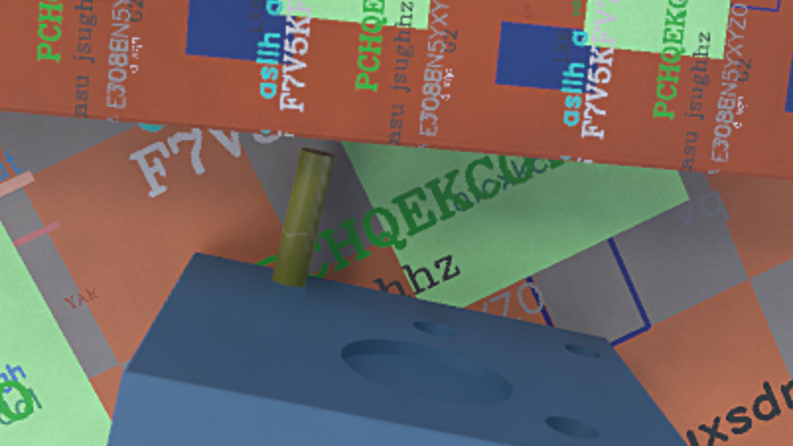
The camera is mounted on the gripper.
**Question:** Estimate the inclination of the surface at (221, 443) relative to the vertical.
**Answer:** approx. 90 degrees

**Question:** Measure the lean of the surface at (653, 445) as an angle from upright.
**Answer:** approx. 0 degrees

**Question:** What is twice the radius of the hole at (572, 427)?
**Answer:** approx. 0.011 metres

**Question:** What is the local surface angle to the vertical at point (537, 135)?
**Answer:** approx. 90 degrees

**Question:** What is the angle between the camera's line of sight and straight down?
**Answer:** approx. 11 degrees

